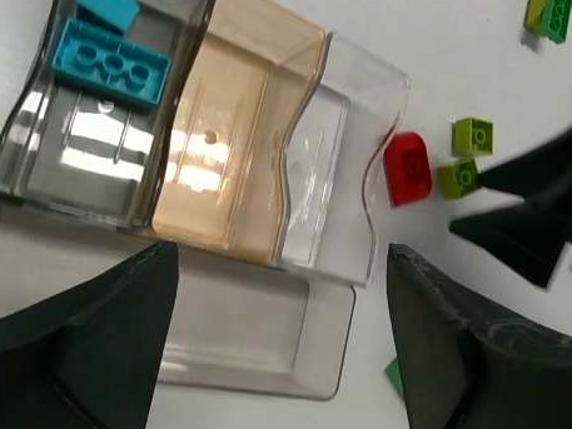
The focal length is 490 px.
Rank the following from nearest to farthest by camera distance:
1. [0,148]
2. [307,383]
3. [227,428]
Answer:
1. [0,148]
2. [227,428]
3. [307,383]

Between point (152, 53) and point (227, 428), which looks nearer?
point (152, 53)

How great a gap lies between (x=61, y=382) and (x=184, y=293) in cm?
26.6

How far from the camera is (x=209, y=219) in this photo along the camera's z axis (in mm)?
352

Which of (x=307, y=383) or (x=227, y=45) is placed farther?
(x=307, y=383)

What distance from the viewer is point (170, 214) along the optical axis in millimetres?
340

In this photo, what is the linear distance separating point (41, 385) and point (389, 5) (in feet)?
1.45

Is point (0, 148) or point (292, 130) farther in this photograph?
point (292, 130)

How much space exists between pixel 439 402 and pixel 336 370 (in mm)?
319

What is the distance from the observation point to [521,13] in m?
0.53

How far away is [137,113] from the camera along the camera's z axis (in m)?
0.33

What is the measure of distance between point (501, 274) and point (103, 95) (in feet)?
1.33

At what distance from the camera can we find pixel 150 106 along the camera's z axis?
12.39 inches

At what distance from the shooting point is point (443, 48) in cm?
46.8

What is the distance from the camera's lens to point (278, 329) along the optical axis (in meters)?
0.38

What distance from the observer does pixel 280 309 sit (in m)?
0.38

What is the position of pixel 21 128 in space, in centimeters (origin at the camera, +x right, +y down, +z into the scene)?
(-15.0, -4.9, 28.0)

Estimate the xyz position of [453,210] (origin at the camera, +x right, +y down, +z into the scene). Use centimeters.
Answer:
(16.0, -0.4, 46.6)

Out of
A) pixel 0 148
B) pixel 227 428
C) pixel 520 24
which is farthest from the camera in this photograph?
pixel 520 24

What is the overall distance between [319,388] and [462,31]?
365 mm

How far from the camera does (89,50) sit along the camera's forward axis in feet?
0.97

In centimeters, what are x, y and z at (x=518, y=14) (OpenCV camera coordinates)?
(25.6, -22.0, 52.4)

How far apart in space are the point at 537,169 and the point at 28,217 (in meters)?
0.35
